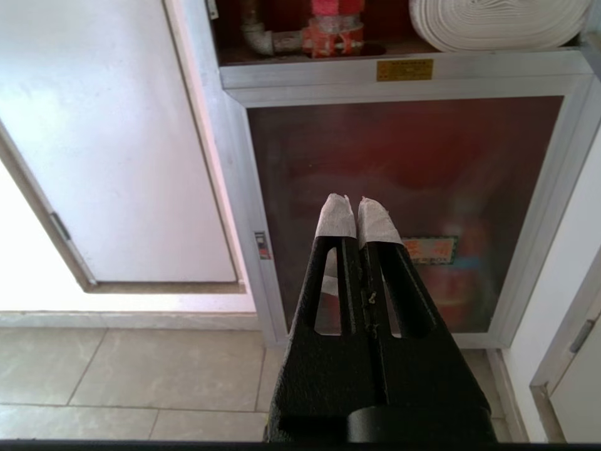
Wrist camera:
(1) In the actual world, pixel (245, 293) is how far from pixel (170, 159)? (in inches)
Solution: about 19.6 in
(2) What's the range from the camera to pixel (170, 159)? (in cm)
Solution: about 107.7 cm
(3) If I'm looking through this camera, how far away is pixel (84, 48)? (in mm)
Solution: about 919 mm
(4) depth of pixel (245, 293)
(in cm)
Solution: about 133.6 cm
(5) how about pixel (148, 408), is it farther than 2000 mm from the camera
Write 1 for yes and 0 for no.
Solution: 0
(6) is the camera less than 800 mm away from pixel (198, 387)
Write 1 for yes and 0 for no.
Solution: 0
